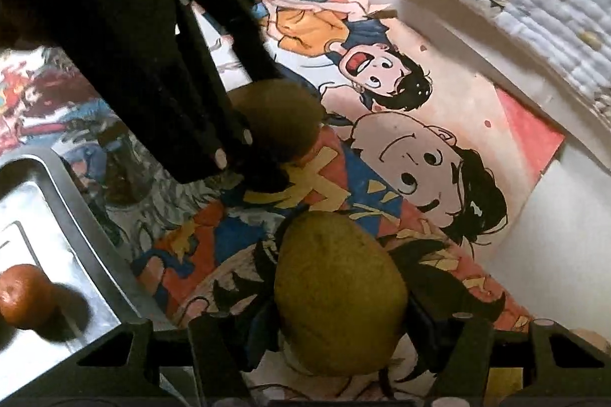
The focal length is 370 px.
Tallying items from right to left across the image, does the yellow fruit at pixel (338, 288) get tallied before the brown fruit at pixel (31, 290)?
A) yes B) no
A)
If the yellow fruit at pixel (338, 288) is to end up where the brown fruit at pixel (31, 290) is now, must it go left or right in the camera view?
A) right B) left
B)
